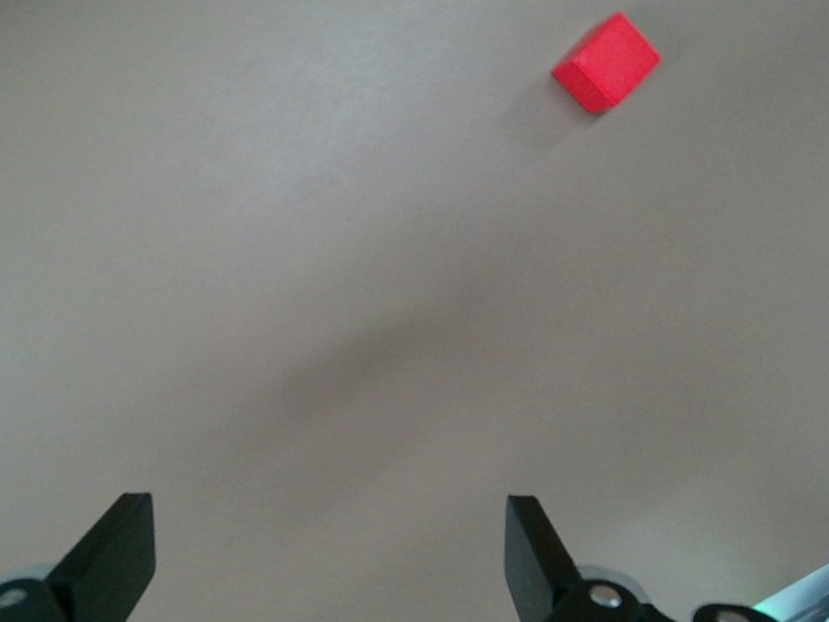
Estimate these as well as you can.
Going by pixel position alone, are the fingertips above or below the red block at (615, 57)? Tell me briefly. The fingertips appear below the red block at (615, 57) in the picture.
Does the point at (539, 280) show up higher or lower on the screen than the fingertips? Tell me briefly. The point at (539, 280) is higher in the picture.
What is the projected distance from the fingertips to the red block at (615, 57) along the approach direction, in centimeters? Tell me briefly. 28.4 centimeters ahead.
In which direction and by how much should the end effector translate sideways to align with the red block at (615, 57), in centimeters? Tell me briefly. Roughly 18.8 centimeters right for the red block at (615, 57).
